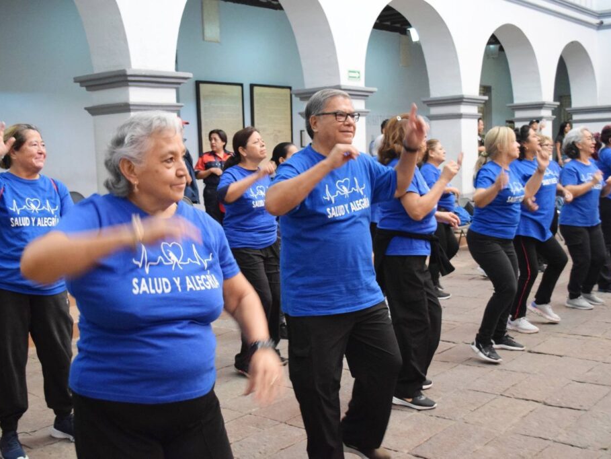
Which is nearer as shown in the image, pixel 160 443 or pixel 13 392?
pixel 160 443

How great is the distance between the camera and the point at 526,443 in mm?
3701

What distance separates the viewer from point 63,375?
3776mm

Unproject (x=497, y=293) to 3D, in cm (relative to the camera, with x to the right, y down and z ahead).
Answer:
(136, 45, 511)

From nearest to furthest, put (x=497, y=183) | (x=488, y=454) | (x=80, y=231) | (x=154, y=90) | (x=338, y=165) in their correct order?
(x=80, y=231)
(x=338, y=165)
(x=488, y=454)
(x=497, y=183)
(x=154, y=90)

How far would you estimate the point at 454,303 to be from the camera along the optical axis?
758 cm

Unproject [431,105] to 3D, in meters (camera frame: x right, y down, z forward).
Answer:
(2.23, -2.19, 12.69)

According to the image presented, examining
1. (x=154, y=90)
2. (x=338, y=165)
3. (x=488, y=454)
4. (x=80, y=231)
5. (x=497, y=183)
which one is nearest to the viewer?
(x=80, y=231)

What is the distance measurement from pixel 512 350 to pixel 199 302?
160 inches

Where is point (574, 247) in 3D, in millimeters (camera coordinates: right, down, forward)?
(2588, 172, 6947)

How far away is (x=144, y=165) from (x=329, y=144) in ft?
4.28

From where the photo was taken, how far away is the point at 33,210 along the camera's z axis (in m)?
3.63

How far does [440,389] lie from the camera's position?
4645 mm

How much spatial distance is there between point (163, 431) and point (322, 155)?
1.57 m

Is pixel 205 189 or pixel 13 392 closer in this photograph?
pixel 13 392

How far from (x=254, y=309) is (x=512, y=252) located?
3.44 m

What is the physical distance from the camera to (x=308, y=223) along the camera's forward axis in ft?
10.1

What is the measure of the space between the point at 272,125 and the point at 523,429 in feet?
33.0

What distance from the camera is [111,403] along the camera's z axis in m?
1.96

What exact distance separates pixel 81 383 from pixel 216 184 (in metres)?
6.20

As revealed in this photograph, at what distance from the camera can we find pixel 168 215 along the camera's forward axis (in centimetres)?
213

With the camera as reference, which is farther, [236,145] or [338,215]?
[236,145]

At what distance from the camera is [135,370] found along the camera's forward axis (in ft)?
6.39
